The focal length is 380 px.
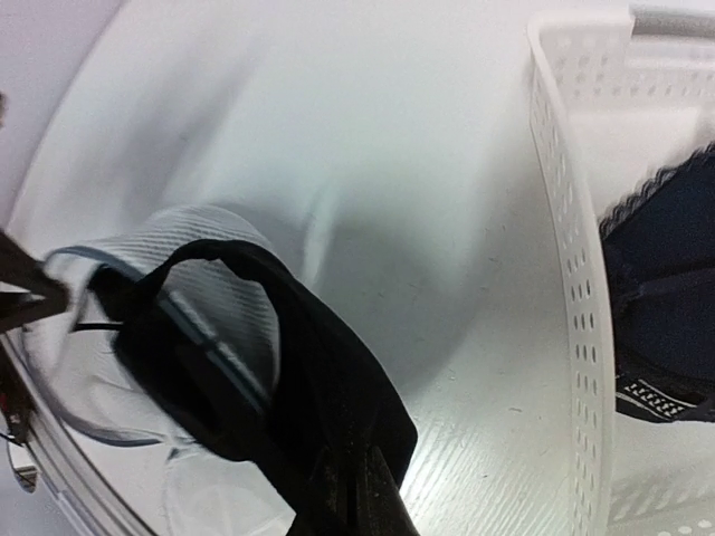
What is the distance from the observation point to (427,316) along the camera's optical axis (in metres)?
0.221

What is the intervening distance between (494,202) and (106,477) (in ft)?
1.340

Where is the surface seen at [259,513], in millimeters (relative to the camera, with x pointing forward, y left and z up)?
(228, 64, -172)

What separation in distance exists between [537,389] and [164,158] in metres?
0.350

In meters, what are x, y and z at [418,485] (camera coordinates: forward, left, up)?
(0.204, -0.041, -0.130)

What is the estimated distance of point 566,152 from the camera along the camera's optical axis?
13.7 cm

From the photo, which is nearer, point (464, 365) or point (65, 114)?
point (464, 365)

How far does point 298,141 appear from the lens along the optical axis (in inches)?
10.70

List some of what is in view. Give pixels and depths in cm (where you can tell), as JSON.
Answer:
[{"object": "table", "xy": [475, 447], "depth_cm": 19.8}, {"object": "bra", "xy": [279, 380]}, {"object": "bag", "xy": [211, 268]}, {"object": "dark navy lace-edged garment", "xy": [664, 314]}]

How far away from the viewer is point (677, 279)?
136 millimetres

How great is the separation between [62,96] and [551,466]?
74.0cm

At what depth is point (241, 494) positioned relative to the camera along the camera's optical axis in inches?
9.29

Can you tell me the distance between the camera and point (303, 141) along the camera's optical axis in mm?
271

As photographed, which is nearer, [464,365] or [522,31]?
[464,365]

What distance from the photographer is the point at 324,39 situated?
0.285 metres

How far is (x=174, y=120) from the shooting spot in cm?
32.5

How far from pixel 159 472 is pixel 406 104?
1.141ft
